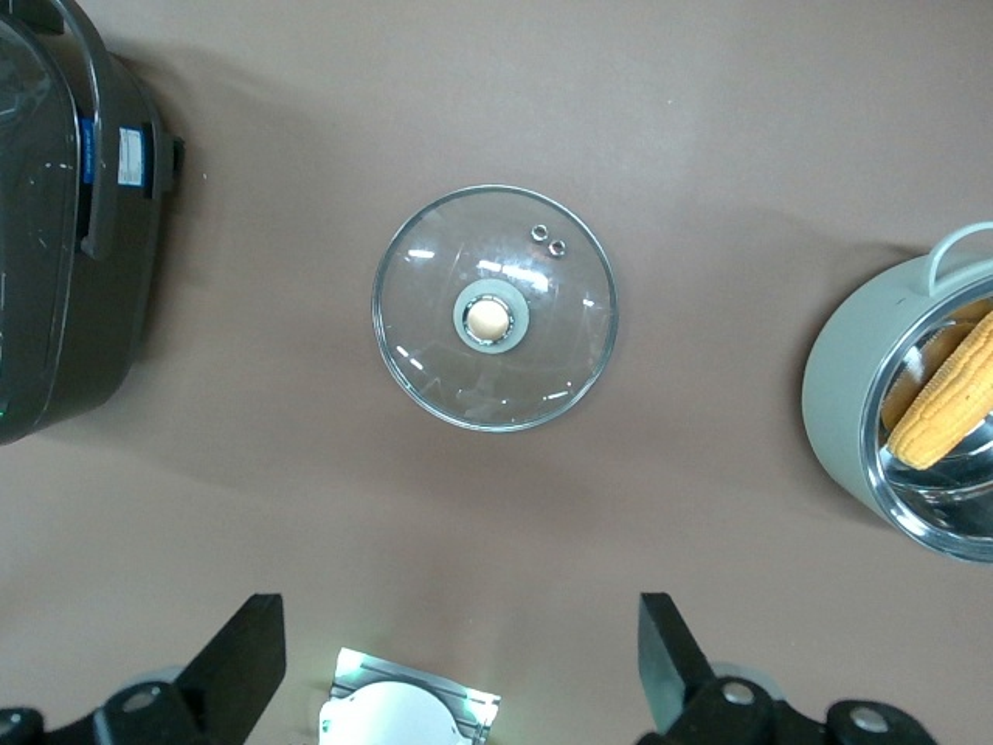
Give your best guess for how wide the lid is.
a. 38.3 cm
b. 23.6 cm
b.
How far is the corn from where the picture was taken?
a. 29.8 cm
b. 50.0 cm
b.
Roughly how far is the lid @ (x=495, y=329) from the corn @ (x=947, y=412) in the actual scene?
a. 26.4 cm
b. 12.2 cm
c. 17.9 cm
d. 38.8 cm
d.
